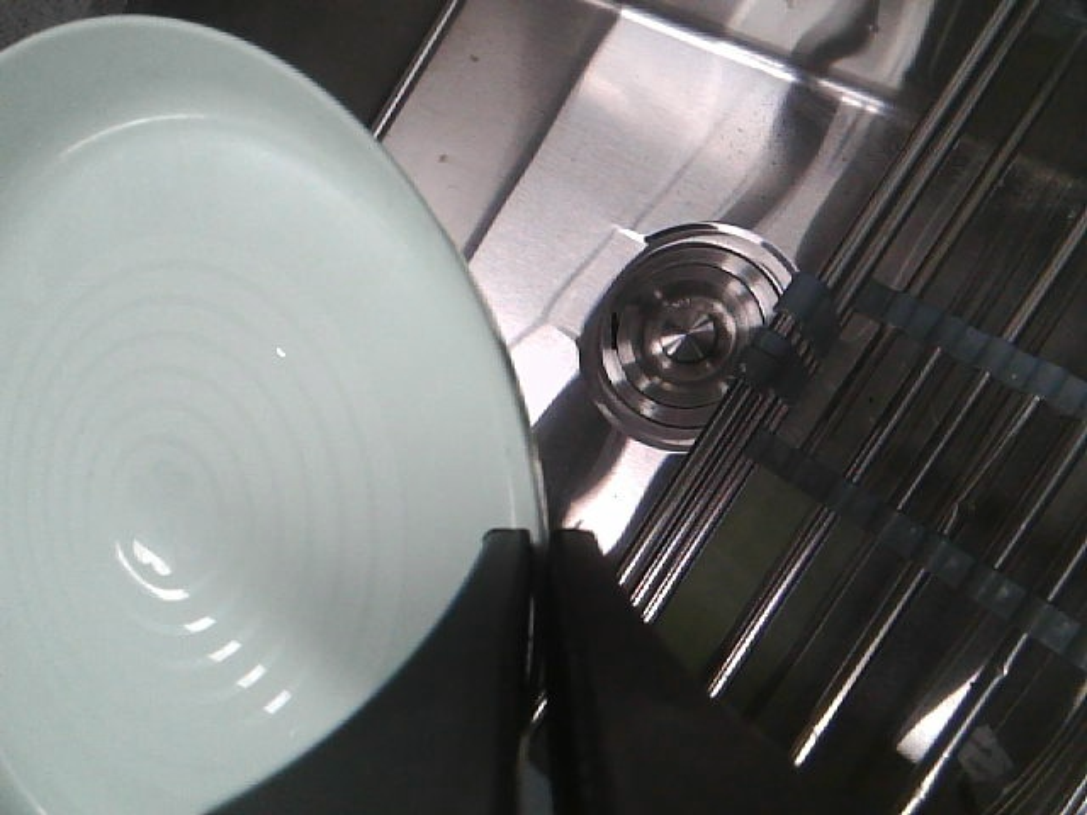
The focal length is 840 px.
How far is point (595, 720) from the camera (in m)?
0.072
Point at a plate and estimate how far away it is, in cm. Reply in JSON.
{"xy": [265, 450], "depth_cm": 15.3}
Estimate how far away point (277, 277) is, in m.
0.150
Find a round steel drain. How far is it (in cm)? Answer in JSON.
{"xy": [666, 335], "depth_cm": 49.1}
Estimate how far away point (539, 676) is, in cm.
11.2
